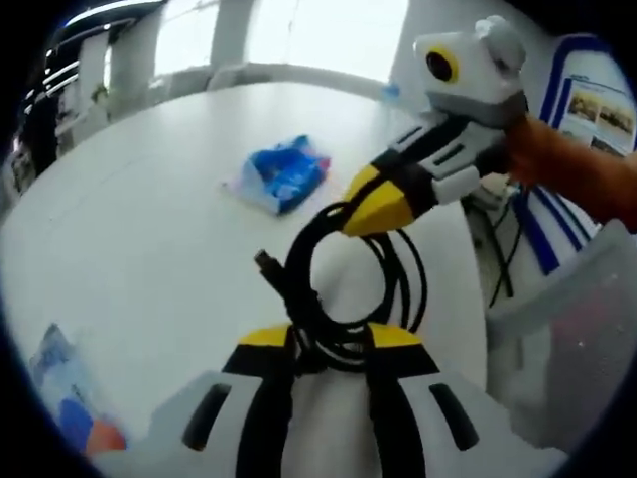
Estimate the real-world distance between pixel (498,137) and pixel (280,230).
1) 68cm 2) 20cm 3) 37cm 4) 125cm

2

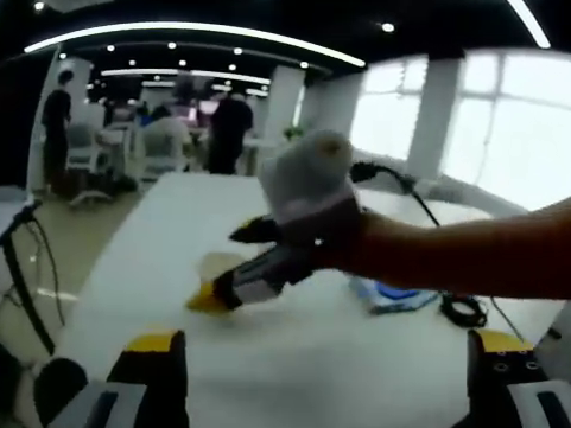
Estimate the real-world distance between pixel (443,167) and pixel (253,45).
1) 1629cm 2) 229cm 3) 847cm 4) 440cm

4

